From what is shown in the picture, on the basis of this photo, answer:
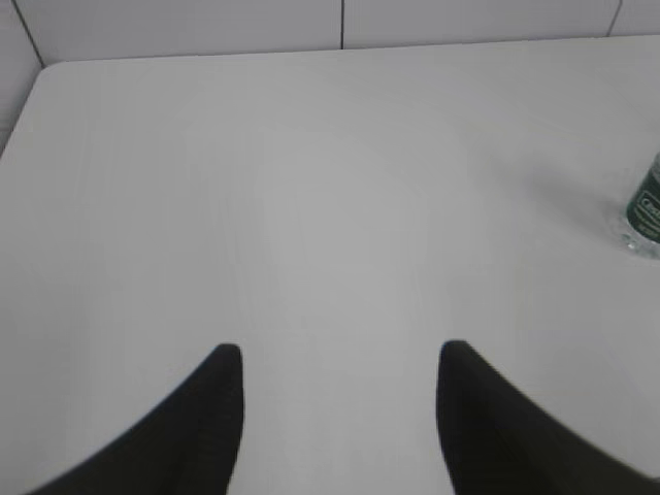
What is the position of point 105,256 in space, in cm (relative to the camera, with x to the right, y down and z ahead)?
(-19.6, 2.2, 44.7)

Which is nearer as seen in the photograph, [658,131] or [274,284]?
[274,284]

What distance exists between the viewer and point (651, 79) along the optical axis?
0.655m

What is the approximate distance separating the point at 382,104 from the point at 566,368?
36.2 cm

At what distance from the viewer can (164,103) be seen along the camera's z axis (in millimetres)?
607

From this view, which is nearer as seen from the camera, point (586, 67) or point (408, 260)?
point (408, 260)

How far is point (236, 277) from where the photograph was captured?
431 millimetres

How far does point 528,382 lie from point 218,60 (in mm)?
541

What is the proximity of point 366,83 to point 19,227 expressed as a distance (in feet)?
1.368

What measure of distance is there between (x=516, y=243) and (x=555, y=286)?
0.051m

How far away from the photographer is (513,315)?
0.406 m

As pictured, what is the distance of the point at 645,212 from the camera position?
1.425 feet

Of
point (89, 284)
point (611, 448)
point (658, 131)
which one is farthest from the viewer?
point (658, 131)

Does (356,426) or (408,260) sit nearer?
(356,426)

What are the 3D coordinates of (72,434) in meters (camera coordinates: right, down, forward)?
(-0.172, 0.136, 0.342)

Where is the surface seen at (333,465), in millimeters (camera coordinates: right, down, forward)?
(2, 151, 328)

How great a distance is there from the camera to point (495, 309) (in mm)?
410

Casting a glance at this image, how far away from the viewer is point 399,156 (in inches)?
21.38

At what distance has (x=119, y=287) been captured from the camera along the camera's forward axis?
16.68 inches

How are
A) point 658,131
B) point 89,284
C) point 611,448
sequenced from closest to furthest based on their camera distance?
point 611,448
point 89,284
point 658,131

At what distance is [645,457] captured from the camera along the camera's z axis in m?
0.332

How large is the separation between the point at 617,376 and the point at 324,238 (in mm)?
252
